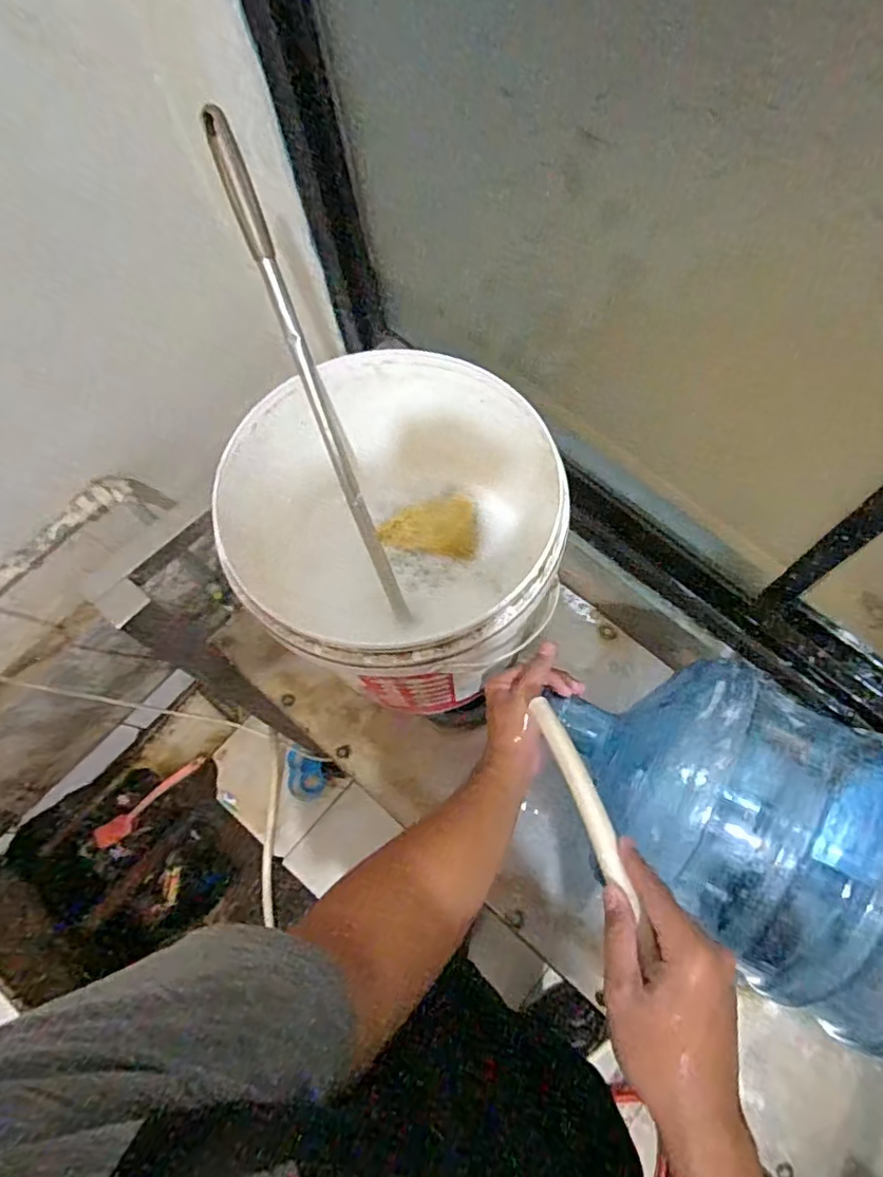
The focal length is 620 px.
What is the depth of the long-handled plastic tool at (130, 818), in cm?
143.2
